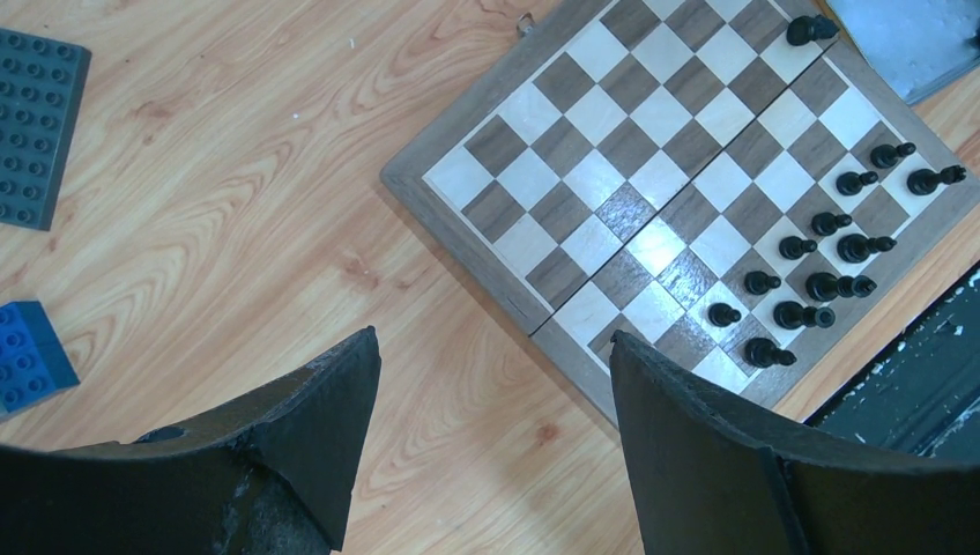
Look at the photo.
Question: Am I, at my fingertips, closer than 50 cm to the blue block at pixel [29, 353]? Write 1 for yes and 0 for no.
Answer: 1

